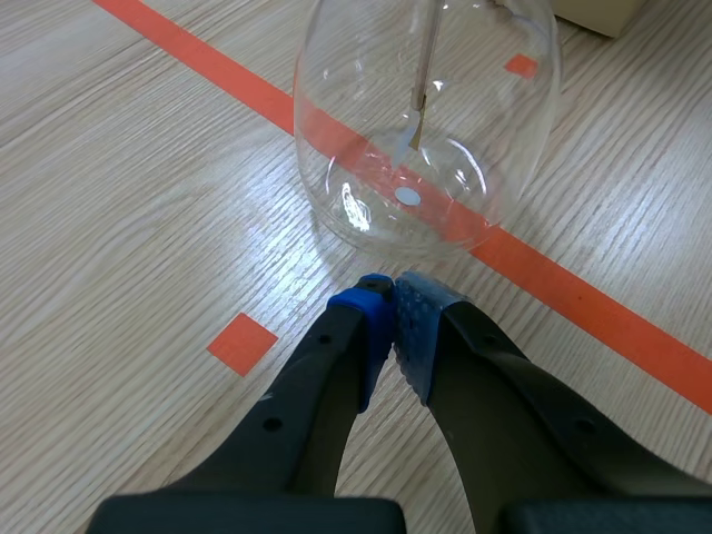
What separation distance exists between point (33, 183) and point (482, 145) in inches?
8.60

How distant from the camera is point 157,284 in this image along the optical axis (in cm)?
18.3

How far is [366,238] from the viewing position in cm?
19.1

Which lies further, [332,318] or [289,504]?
[332,318]

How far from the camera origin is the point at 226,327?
6.84 inches

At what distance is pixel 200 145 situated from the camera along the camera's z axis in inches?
8.57

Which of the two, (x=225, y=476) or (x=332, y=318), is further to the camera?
(x=332, y=318)

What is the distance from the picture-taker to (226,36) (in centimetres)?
25.8

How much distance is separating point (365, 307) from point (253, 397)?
0.216ft

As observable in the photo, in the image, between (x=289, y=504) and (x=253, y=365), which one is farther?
(x=253, y=365)

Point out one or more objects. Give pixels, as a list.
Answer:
- thin rod (425,57)

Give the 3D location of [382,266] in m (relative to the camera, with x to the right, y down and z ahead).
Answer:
(0.010, -0.004, 0.186)

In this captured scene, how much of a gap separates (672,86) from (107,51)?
0.319 metres

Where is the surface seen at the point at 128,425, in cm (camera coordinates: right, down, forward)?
(-8.4, 5.4, 15.7)

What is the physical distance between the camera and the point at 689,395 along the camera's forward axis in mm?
159

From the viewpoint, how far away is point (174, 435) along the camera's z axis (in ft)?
0.510

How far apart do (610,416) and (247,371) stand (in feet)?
0.438

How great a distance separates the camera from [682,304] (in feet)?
0.578
